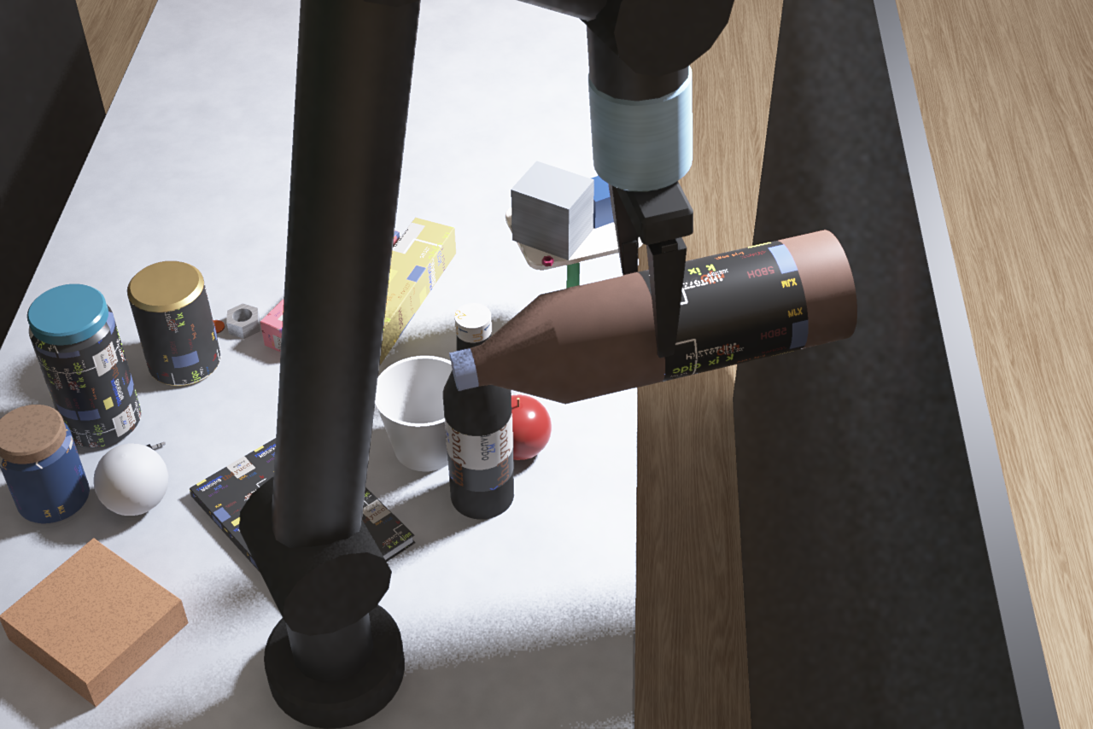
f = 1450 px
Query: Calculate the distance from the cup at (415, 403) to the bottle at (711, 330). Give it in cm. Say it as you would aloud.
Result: Forty-one centimetres
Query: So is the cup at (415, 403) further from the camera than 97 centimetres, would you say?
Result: Yes
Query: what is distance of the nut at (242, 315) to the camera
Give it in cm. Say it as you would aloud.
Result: One hundred fifty-three centimetres
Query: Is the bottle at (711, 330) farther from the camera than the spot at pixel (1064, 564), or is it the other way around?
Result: The spot at pixel (1064, 564)
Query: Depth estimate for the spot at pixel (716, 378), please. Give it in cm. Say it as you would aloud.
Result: Two hundred sixty-six centimetres
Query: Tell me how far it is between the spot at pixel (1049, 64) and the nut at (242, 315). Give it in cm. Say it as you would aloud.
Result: Two hundred forty-seven centimetres
